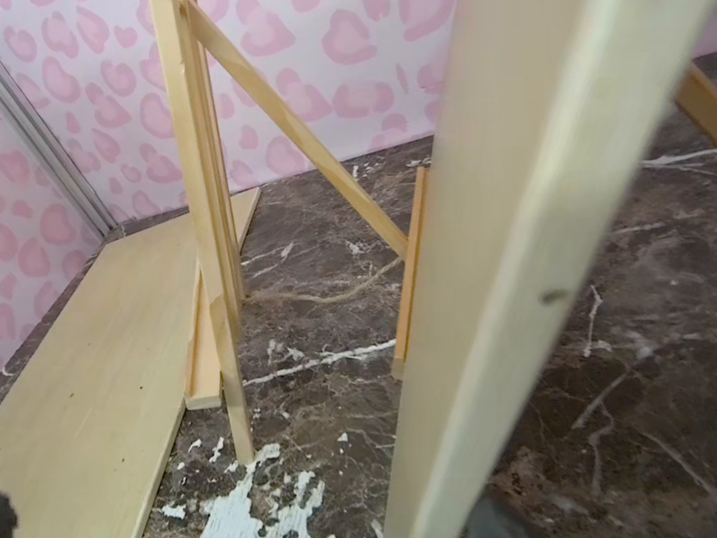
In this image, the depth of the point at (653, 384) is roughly 13in.
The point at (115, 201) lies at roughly 33in from the camera.
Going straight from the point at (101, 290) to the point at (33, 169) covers 12in.
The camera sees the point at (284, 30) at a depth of 23in.
